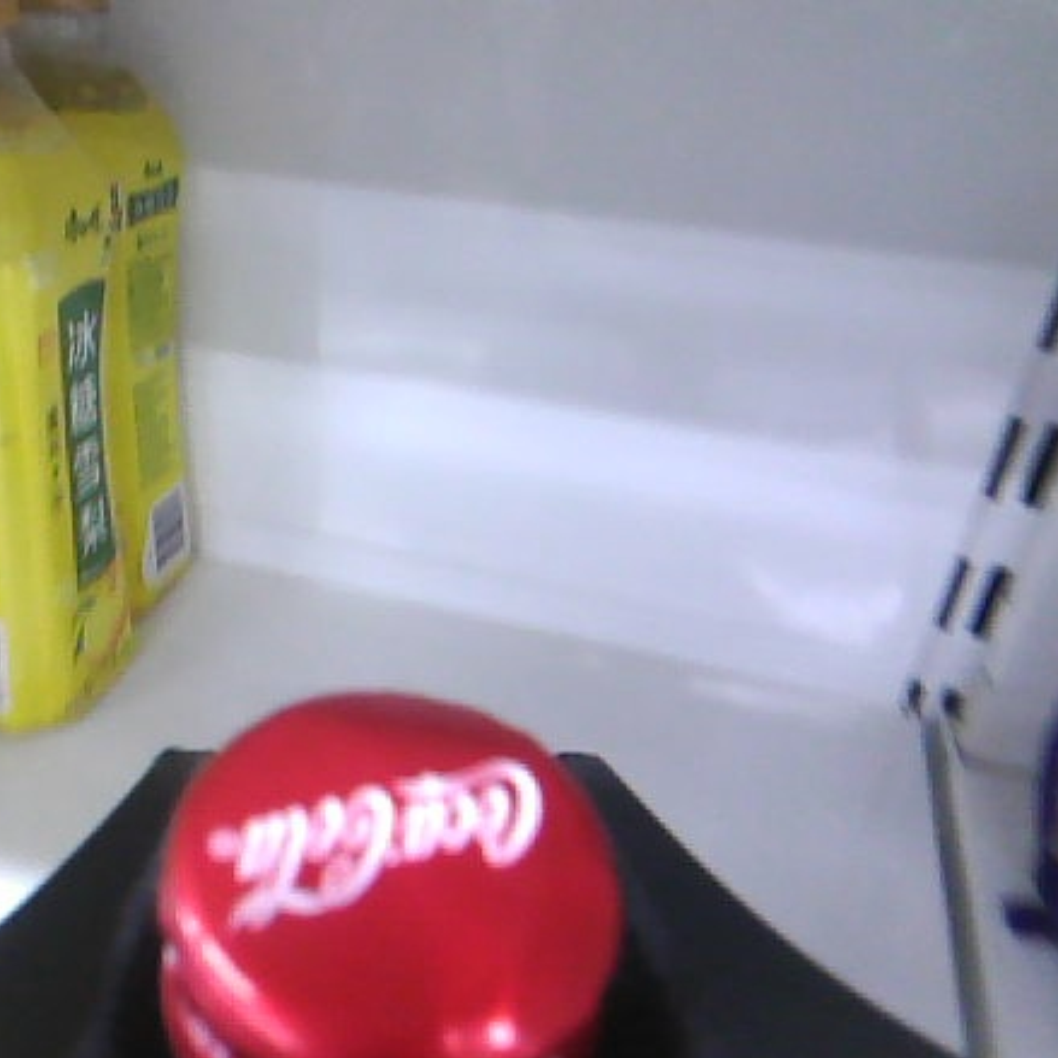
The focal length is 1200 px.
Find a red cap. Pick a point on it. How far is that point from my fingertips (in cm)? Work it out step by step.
Where the fingertips would meet: at (387, 835), depth ≈ 12.0 cm
Red cap: at (394, 892), depth ≈ 7.6 cm
Forward = object depth - fingertip depth = 7.6 - 12.0 = -4.4 cm
Right of the fingertips ≈ 0.0 cm
Down from the fingertips ≈ -0.7 cm
Distance = √(forward² + right² + down²) = √((-4.4)² + 0.0² + (-0.7)²) = 4.5 cm
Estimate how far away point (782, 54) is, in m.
0.348
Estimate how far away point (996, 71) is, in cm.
33.6
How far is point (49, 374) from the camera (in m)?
0.337
